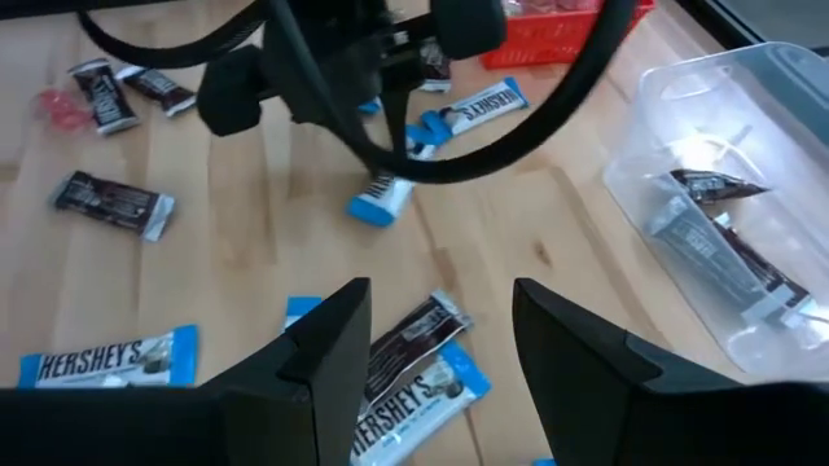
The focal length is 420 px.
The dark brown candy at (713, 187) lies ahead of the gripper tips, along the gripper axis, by 7.5 inches.
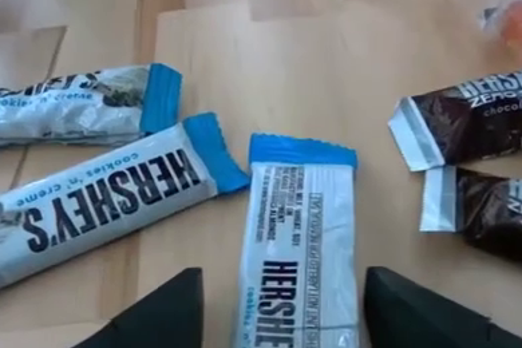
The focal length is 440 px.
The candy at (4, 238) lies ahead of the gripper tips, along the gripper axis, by 0.5 inches.
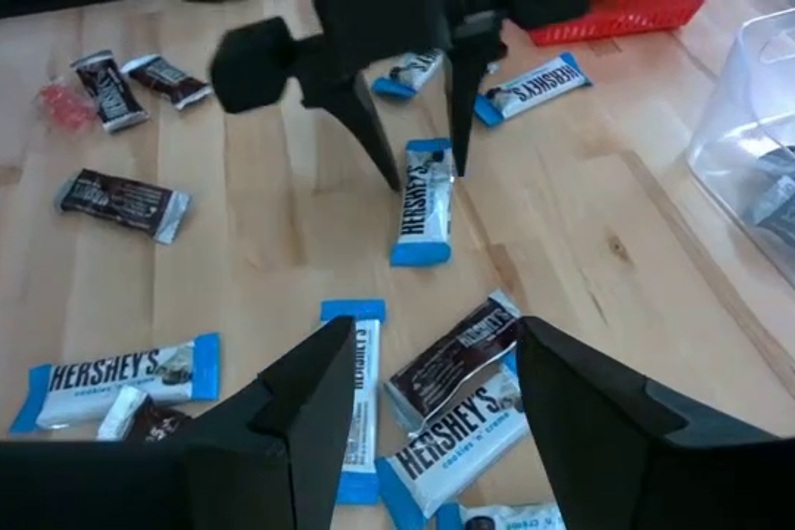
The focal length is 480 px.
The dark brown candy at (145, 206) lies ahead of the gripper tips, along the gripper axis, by 7.2 inches.
